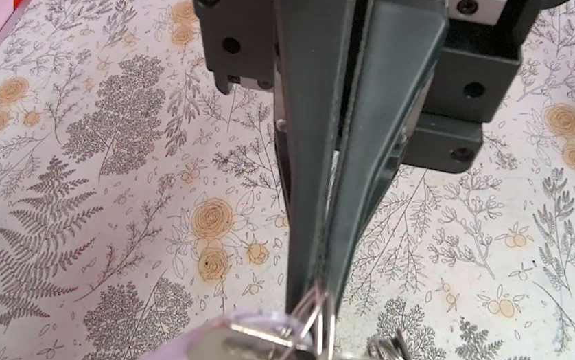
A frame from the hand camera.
In the actual world, the spot at pixel (104, 194) is how far from the spot at pixel (212, 23)?
1: 367 mm
2: 179 mm

1: 367 mm

Which one is less deep in the scene, the spot at pixel (104, 194) or the spot at pixel (495, 229)?
1: the spot at pixel (495, 229)
2: the spot at pixel (104, 194)

1: the spot at pixel (495, 229)

So how far away from us is the spot at pixel (377, 88) in this picture?
1: 157 mm
2: 225 mm
3: 109 mm
4: 322 mm

3: 109 mm

How far is the spot at pixel (344, 266) from me, looking through this camera?
1: 102 mm
2: 215 mm
3: 48 mm

1: 102 mm

Compared with the spot at pixel (143, 221), is the spot at pixel (488, 70) farther from the camera?
1: No
2: Yes

1: No

70 mm — is the spot at pixel (212, 23) closer than that to the camera?
1: No
2: Yes

1: No

